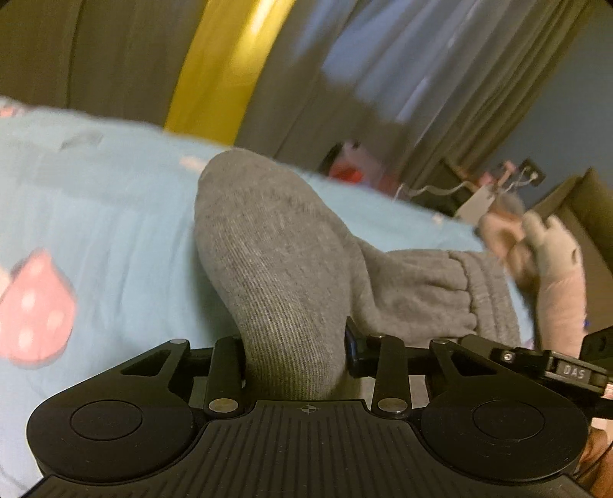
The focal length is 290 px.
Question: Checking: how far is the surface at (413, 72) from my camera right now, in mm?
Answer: 948 millimeters or so.

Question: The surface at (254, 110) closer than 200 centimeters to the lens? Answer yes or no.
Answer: Yes.

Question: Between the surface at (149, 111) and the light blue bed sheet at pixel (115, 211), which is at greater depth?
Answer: That would be the surface at (149, 111).

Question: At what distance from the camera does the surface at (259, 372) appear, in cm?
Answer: Its depth is about 9.6 centimeters.

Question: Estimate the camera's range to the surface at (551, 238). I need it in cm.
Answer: Maybe 47.0 centimeters.

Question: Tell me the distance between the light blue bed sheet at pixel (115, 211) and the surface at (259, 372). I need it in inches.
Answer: 8.8 inches

